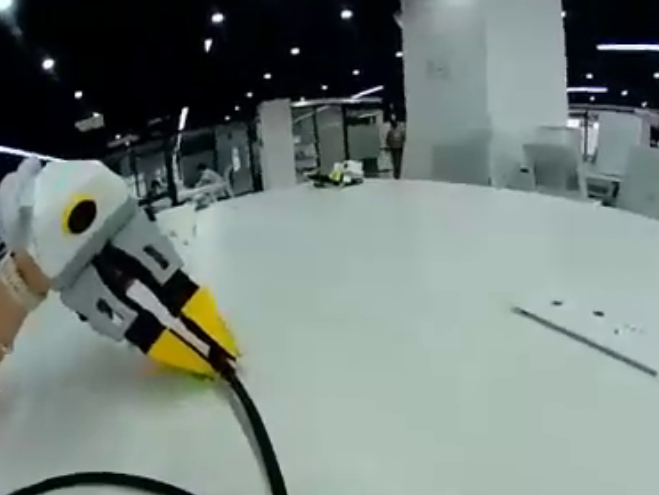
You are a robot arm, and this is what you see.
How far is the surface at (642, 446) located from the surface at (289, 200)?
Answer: roughly 114.0cm
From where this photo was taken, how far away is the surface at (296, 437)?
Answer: roughly 16.1cm
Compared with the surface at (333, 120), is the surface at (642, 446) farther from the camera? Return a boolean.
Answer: false
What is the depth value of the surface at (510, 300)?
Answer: roughly 27.0cm
